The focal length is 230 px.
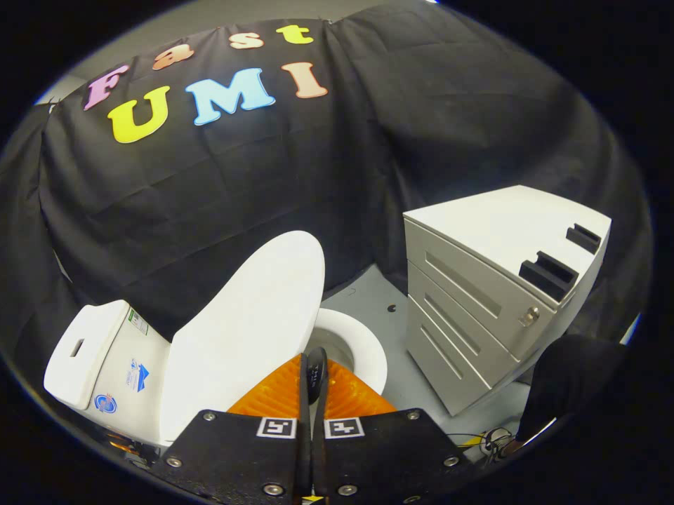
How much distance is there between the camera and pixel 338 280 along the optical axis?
1.30m

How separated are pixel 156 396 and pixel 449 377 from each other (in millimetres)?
661

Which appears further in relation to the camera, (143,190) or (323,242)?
(323,242)

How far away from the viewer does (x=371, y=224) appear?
1301 millimetres

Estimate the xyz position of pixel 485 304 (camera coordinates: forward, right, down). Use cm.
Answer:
(30.4, 23.9, 9.0)

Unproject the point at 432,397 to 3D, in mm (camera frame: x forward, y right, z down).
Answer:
(557, 328, 532)

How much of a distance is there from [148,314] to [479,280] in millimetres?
1255

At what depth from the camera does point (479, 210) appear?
42.5 cm

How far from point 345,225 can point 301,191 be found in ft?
1.05

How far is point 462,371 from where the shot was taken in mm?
390

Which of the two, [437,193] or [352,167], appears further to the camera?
[352,167]

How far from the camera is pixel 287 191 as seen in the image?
97.8cm

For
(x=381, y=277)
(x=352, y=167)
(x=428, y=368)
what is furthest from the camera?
(x=381, y=277)

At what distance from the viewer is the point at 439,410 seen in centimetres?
50.2

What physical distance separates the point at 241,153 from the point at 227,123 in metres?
0.18

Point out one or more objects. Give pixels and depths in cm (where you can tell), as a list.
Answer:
- grey drawer cabinet (479, 294): 31.7 cm
- cistern (103, 358)
- toilet lid (243, 330)
- seat ring (363, 344)

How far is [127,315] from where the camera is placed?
308 millimetres

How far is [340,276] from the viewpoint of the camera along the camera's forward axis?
1296mm
